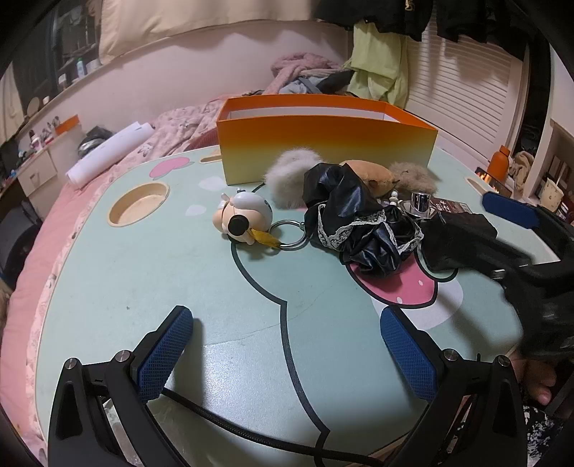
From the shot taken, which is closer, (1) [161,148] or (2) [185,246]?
(2) [185,246]

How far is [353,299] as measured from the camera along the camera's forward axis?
0.121m

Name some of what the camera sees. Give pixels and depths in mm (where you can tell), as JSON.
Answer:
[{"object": "black lace-trimmed cloth", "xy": [359, 223]}, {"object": "tan plush", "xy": [370, 172], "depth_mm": 162}, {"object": "mint-green desk", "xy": [151, 287], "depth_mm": 124}, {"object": "grey fluffy scrunchie", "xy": [291, 172], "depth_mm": 167}]

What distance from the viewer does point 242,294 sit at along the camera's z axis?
124 millimetres

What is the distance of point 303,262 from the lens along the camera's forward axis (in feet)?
0.463

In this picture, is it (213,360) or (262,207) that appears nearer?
(213,360)

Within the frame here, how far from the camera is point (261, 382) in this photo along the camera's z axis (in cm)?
9.0

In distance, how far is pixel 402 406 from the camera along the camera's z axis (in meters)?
0.074

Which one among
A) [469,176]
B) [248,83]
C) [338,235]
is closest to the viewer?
[338,235]

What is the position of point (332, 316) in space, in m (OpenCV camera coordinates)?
(0.026, 0.042, 0.114)

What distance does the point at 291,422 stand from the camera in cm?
7.5

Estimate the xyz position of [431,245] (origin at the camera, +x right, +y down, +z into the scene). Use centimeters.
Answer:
(10.4, 0.4, 13.2)

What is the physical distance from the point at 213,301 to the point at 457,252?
0.165m

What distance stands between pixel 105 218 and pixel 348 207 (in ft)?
0.760

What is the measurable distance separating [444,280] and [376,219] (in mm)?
75

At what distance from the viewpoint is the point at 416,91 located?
0.722 metres

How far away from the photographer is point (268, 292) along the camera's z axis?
0.125m

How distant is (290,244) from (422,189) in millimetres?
133
